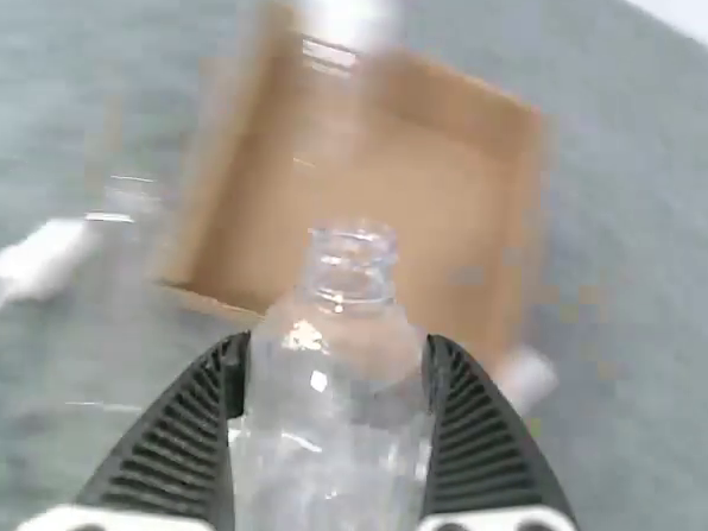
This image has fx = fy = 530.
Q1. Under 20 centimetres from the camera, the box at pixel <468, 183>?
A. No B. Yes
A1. A.

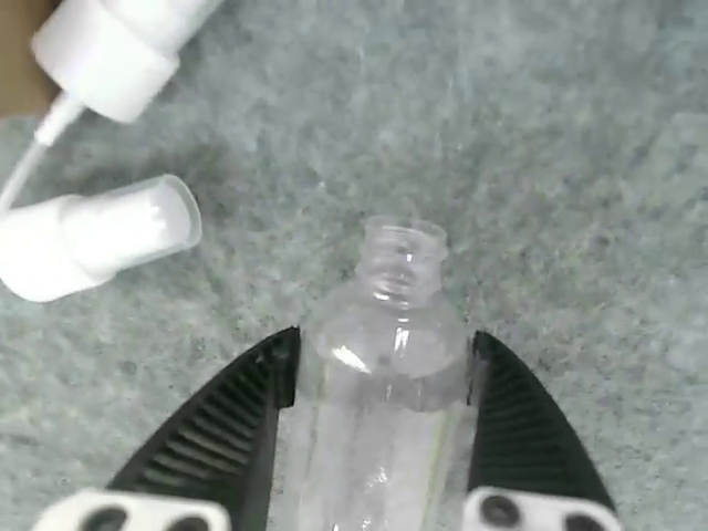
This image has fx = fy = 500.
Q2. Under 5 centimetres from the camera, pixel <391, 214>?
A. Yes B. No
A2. B.

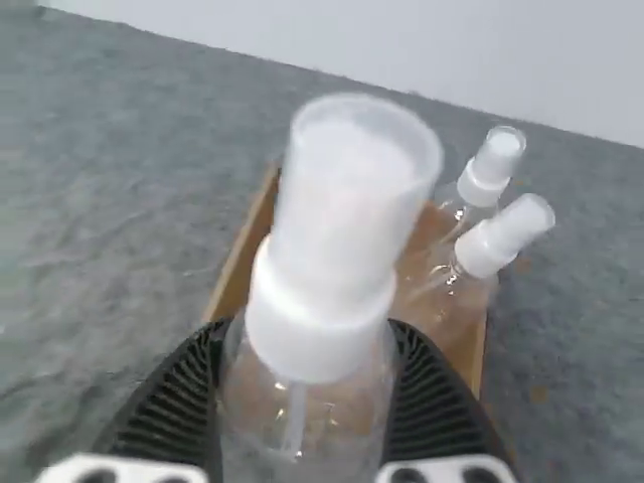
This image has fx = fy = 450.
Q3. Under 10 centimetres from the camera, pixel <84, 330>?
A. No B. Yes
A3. A.

